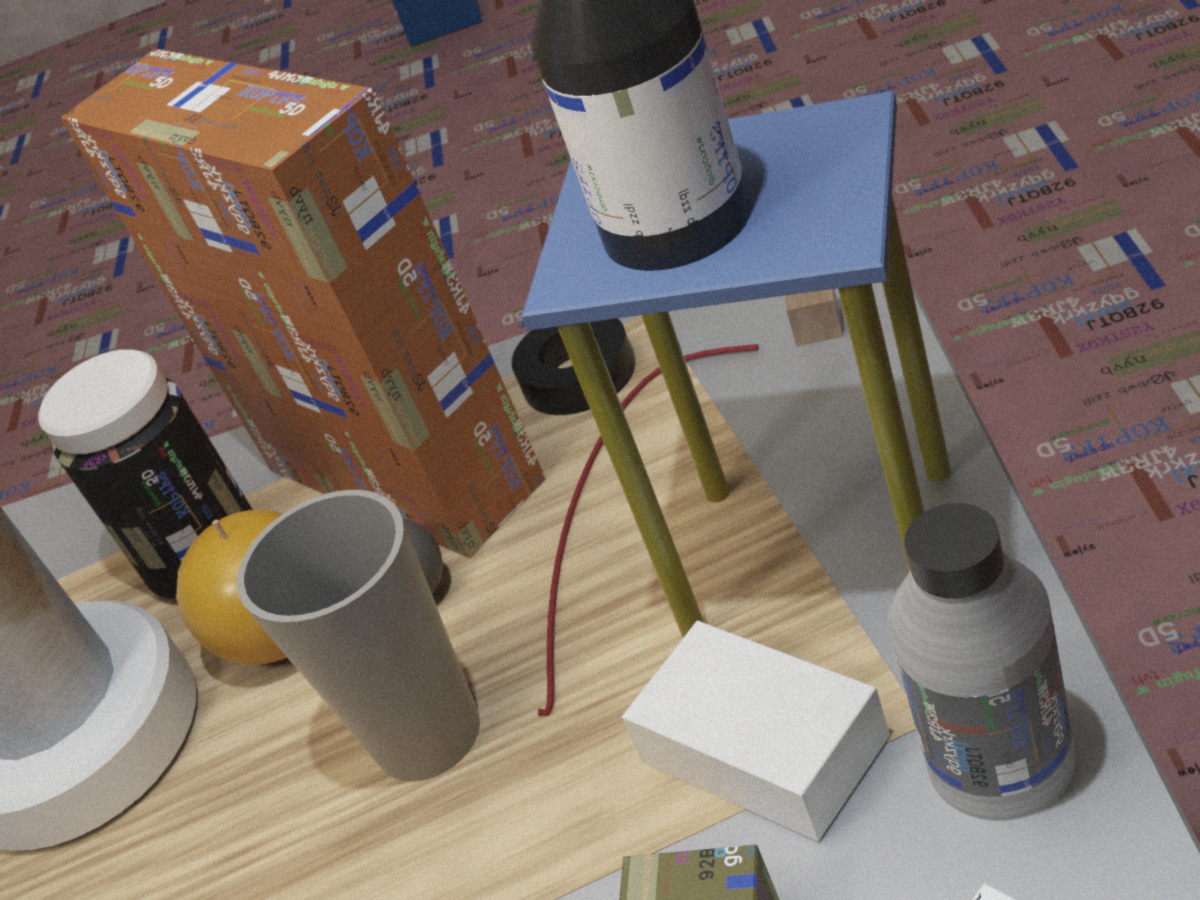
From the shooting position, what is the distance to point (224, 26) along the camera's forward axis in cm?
314.8

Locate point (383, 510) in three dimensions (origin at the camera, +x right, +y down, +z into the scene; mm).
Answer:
(-84, 24, 622)

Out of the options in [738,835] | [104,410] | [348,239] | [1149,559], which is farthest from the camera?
[1149,559]

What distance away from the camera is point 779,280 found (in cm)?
52.5

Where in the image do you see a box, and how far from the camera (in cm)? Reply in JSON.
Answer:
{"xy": [312, 284], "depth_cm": 65.9}

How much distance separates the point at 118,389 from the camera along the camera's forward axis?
73.2 centimetres

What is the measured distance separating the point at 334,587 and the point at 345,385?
101mm

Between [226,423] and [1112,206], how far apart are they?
3.812 feet

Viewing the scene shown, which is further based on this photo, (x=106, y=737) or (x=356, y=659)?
(x=106, y=737)

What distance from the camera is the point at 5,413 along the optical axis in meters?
2.318

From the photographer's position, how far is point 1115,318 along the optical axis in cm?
176.4

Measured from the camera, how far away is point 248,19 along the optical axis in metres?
3.138

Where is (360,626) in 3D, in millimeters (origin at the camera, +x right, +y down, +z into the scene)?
(-89, 65, 591)

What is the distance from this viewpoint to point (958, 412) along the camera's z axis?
72.9cm

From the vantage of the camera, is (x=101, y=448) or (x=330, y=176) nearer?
(x=330, y=176)

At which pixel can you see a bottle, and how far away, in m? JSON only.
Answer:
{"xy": [981, 668], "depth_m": 0.515}

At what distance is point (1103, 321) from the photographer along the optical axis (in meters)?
1.766

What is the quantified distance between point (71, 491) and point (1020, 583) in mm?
573

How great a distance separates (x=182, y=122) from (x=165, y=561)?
0.218 metres
